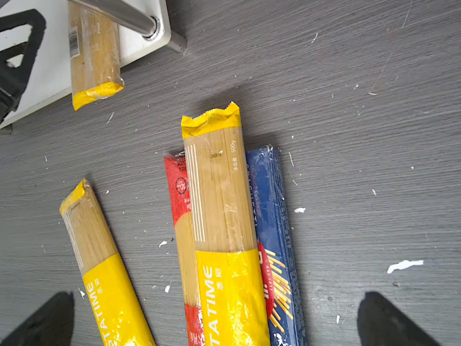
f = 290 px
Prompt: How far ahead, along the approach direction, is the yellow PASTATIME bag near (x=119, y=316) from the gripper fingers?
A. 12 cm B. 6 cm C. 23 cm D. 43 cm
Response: C

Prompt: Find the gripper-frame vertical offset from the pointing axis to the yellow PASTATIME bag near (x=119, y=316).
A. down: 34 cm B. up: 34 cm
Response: A

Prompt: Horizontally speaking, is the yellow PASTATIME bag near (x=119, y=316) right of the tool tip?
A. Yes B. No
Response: B

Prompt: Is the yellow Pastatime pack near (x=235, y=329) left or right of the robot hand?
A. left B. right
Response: B

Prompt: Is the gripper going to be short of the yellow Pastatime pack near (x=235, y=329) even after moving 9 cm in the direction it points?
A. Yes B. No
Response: A

